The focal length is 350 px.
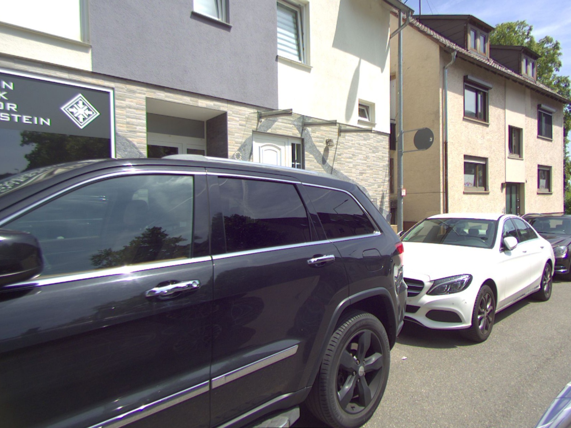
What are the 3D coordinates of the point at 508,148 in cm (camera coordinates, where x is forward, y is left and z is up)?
(1522, -974, 275)

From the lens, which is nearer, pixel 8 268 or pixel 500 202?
pixel 8 268

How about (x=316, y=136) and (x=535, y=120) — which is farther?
(x=535, y=120)

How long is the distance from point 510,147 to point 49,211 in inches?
700

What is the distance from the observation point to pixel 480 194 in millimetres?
13833

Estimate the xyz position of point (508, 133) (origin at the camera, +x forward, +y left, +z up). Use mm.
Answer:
(15149, -9686, 3381)

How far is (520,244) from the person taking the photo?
5.14 m

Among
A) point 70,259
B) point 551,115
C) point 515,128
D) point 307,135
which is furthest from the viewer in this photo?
point 551,115

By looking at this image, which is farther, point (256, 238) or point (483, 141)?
point (483, 141)

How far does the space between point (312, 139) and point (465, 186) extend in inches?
315

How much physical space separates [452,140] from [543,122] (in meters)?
8.82

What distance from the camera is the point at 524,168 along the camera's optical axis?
16192 mm

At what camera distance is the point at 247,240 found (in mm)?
3101

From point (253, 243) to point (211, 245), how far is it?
55 centimetres

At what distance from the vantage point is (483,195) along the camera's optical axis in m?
14.0

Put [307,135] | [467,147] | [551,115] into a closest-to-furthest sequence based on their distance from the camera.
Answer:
[307,135] → [467,147] → [551,115]

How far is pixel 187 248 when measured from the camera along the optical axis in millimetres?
3379

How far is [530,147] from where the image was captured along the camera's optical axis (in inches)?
654

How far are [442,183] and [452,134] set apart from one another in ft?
6.04

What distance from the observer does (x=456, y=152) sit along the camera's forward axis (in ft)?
42.1

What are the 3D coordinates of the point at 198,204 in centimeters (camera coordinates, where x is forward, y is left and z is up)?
(185, 45, 5)

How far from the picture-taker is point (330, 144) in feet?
28.4

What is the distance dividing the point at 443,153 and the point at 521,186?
712 centimetres
